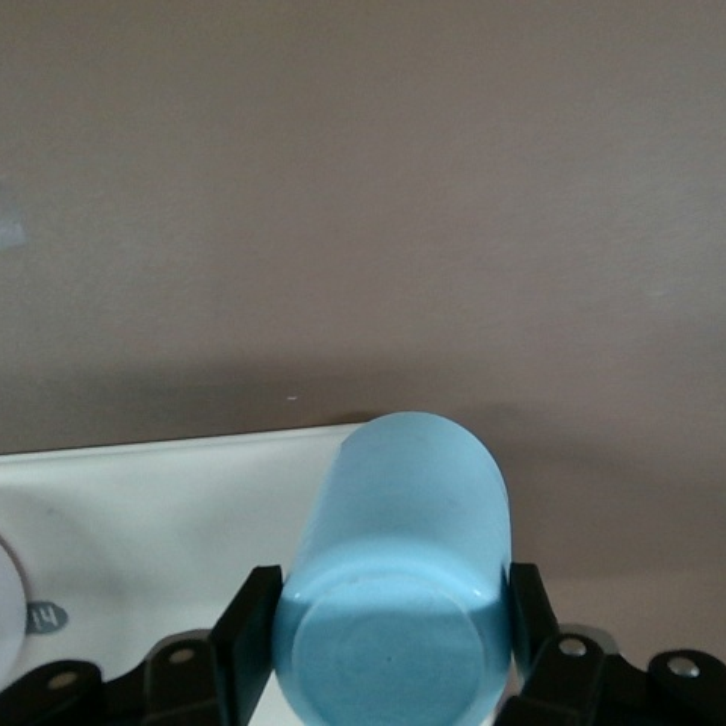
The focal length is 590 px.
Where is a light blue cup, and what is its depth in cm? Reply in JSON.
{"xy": [394, 590], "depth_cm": 13.0}
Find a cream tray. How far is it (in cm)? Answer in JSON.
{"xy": [142, 499], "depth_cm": 26.0}
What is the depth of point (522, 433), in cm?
26.0
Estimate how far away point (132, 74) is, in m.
0.243
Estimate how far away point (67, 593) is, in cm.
26.4
